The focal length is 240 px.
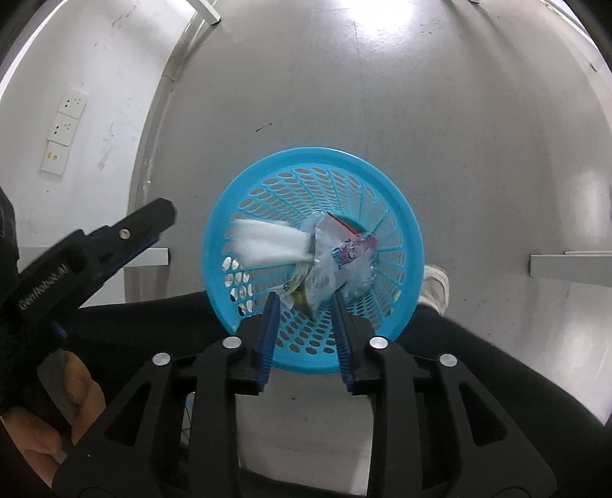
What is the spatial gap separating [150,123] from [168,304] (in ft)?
2.33

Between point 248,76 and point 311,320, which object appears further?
point 248,76

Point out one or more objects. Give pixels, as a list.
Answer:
- white bag (264,245)

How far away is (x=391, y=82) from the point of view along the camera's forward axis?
475mm

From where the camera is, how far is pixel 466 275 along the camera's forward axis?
418mm

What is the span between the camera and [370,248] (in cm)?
40.4

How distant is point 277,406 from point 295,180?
0.56m

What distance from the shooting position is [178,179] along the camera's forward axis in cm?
63.8

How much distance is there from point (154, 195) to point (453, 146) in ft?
2.89

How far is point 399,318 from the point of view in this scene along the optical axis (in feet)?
0.75

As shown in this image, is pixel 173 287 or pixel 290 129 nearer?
pixel 290 129

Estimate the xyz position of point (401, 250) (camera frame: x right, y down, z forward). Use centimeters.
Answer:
(11.5, 0.9, 26.3)

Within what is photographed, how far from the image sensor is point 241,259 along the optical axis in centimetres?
32.9

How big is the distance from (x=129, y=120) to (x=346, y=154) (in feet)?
2.57

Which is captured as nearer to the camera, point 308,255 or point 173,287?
point 308,255

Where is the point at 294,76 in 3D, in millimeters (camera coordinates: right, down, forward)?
(-26, -471, 548)

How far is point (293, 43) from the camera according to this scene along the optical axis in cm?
55.7

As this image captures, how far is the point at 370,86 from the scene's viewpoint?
0.49m
